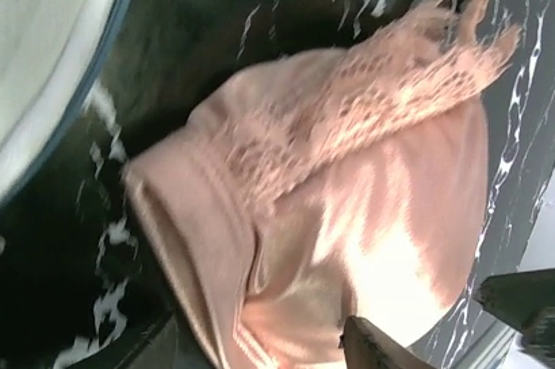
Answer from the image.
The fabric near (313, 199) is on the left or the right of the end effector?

right

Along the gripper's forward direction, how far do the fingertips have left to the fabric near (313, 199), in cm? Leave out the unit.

1.2

